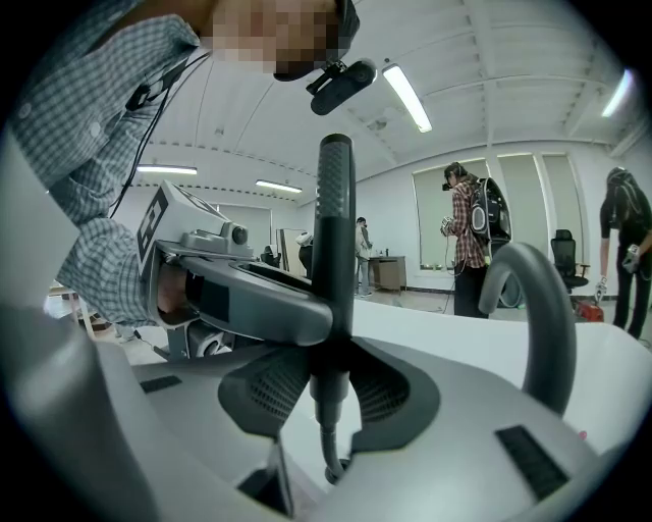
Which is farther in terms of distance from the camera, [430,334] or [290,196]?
[290,196]

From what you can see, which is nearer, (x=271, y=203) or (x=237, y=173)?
(x=237, y=173)

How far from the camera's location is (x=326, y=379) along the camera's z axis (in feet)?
0.321

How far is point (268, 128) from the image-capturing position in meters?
2.077

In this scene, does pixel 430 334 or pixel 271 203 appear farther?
pixel 271 203

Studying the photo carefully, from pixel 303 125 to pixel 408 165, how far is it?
89.16 inches

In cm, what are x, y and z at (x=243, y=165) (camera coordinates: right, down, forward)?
(-199.6, -232.2, 306.2)

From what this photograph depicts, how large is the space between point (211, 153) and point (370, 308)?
408.1 cm

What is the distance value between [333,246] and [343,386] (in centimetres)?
10.6

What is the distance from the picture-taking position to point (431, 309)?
84.18 inches

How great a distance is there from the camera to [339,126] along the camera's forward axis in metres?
2.096

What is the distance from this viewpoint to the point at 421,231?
286.8 cm

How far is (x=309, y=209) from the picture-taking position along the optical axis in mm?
4899

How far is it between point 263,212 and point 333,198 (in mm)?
5621

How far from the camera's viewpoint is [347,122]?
1908mm

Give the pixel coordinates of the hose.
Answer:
[327,449]

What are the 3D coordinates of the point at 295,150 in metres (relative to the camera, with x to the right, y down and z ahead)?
(-0.650, -2.312, 2.726)

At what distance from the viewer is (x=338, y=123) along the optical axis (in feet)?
6.644

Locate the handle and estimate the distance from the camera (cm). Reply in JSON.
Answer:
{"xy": [333, 266], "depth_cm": 10.0}
